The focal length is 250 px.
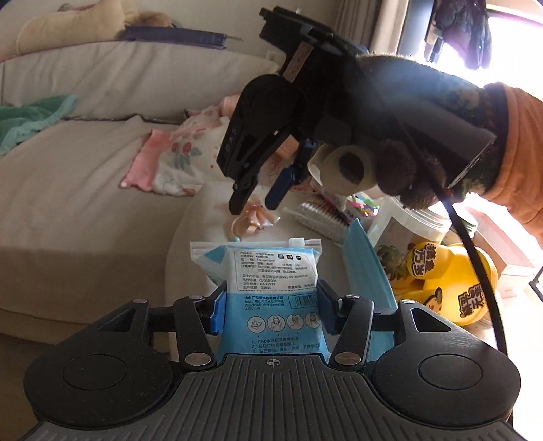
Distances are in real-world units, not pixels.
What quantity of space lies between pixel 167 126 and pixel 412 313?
0.776 meters

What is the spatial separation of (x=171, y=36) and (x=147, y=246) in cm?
72.0

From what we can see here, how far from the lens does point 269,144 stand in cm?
16.8

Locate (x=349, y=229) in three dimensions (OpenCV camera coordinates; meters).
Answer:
(0.082, 0.006, 0.263)

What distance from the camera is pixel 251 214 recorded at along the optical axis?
0.268m

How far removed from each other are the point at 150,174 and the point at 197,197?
17.8 cm

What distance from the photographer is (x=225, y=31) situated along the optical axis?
823mm

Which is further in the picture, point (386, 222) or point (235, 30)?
point (235, 30)

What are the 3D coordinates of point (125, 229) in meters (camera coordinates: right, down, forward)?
(-0.214, 0.007, 0.326)

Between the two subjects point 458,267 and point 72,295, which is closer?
point 458,267

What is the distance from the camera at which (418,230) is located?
196 mm

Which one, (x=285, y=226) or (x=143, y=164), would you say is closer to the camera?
(x=285, y=226)

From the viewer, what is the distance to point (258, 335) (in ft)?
0.349

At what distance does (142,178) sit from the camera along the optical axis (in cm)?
40.6

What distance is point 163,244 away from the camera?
1.089 ft

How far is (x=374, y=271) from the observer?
195 mm

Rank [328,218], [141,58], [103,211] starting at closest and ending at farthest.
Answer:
1. [328,218]
2. [103,211]
3. [141,58]

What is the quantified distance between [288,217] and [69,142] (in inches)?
22.27

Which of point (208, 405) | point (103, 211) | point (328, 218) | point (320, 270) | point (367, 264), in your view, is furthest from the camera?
point (103, 211)

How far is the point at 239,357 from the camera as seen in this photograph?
2.43 inches

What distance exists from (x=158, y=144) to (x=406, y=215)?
507 mm

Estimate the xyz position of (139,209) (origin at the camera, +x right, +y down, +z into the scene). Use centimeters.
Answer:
(-20.7, -2.3, 35.8)

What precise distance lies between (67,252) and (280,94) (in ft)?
1.119
